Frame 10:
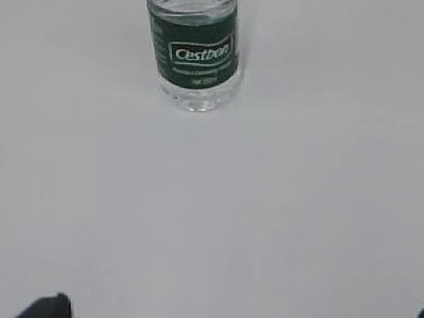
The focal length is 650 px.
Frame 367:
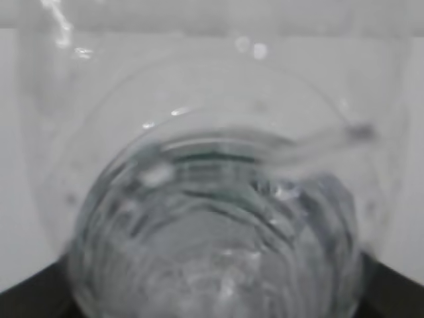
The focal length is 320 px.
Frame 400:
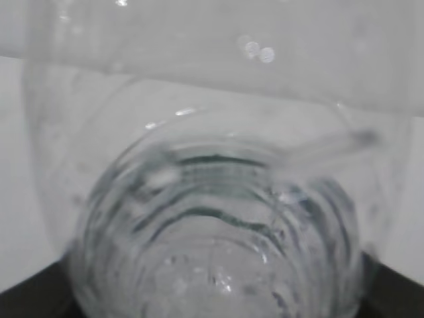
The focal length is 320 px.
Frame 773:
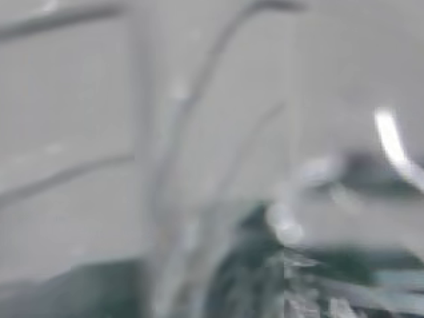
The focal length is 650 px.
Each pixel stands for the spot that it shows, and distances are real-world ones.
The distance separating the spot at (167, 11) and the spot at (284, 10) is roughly 5.8 cm.
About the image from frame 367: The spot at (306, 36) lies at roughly 37.0 cm from the camera.
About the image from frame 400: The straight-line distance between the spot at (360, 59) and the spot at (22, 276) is 38.3 cm.
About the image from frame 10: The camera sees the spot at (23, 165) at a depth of 44.1 cm.
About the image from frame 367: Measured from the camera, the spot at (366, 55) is 32.0 cm away.
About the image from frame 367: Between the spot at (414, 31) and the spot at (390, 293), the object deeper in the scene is the spot at (414, 31).
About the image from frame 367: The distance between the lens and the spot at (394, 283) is 7.0 cm.
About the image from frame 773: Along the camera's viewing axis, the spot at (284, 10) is 32.7 cm out.
